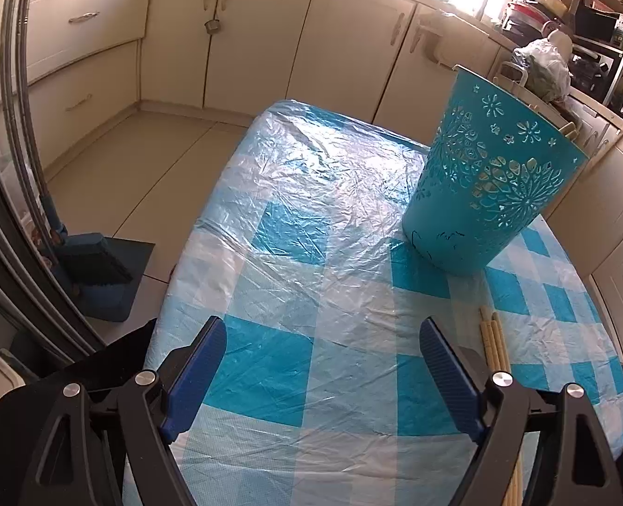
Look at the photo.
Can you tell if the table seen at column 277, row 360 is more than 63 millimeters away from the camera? Yes.
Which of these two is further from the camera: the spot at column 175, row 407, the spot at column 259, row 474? The spot at column 259, row 474.
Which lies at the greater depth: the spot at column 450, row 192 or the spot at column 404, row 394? The spot at column 450, row 192.
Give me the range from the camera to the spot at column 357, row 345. Approximately 173 millimeters.
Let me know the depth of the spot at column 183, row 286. Approximately 167 millimeters.
